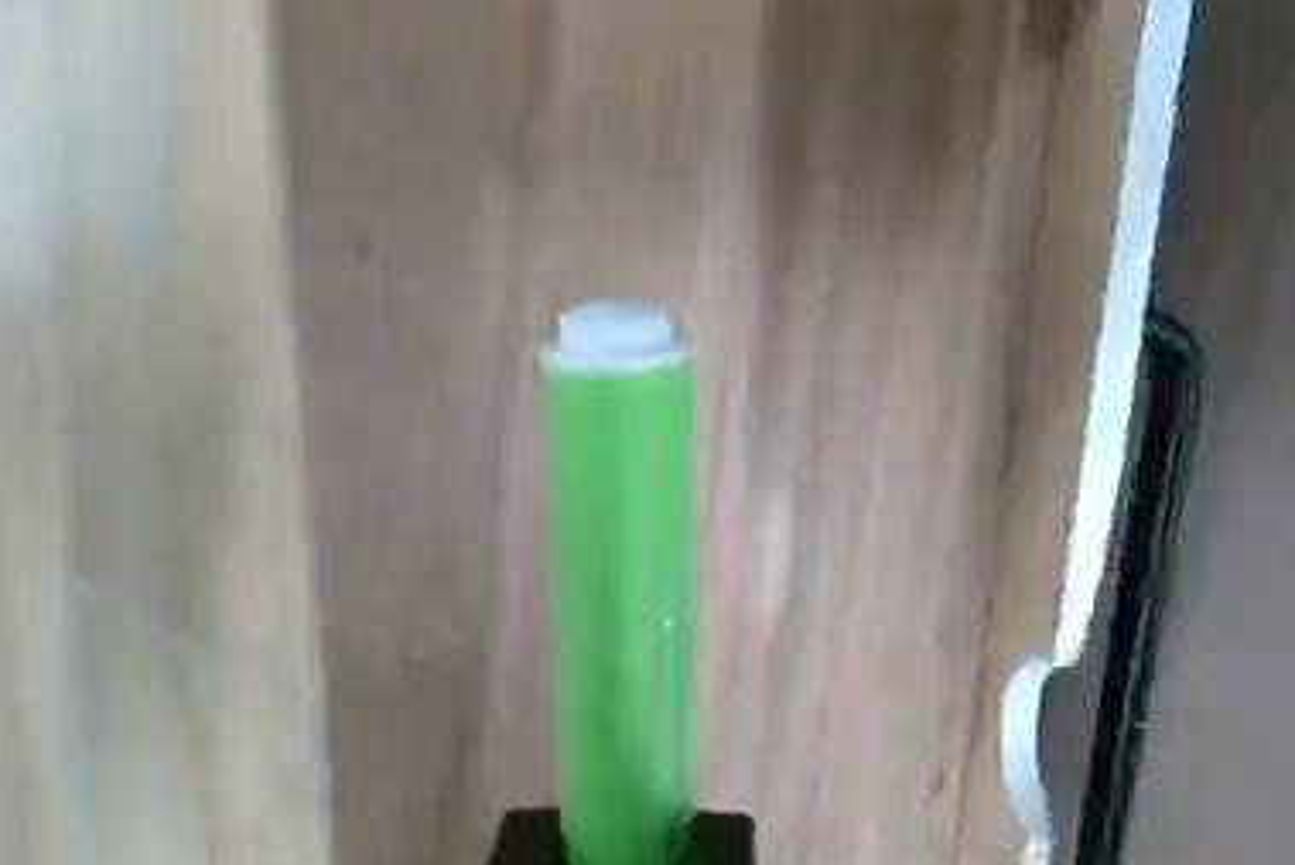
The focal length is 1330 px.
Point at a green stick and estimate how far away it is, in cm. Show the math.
Pixel: (616, 367)
Endpoints: (562, 779), (688, 779)
Span in pixels = 688 - 562 = 126 px
Physical span ≈ 1.4 cm
Distance from the camera = focal length × physical span / span in pixels = 1330 × 1.4 / 126 = 14.8 cm
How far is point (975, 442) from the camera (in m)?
0.313
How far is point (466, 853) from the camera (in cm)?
33.6
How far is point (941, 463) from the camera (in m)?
0.314
